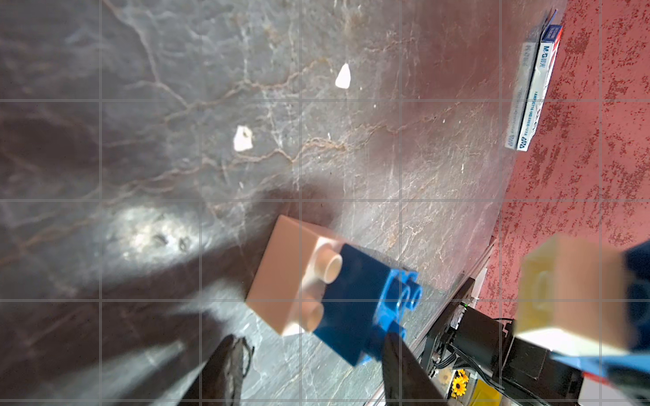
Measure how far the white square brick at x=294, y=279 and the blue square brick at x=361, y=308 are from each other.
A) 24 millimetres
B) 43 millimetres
A) 24 millimetres
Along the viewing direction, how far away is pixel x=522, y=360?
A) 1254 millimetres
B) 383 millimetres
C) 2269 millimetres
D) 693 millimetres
B) 383 millimetres
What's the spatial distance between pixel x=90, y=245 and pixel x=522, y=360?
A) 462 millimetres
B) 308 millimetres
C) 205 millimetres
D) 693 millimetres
A) 462 millimetres
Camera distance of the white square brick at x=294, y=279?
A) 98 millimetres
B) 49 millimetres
A) 98 millimetres
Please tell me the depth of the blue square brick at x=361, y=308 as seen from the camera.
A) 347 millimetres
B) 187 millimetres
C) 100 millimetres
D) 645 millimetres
C) 100 millimetres
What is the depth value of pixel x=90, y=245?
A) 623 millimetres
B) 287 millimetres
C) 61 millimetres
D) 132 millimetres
C) 61 millimetres
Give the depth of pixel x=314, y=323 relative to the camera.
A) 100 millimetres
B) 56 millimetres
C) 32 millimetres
A) 100 millimetres
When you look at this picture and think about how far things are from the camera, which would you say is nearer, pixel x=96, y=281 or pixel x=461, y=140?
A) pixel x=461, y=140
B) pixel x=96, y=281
B) pixel x=96, y=281
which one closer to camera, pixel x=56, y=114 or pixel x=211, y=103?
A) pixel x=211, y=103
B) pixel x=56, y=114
B) pixel x=56, y=114
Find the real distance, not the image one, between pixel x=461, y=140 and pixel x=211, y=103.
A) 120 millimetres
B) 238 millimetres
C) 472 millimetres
B) 238 millimetres
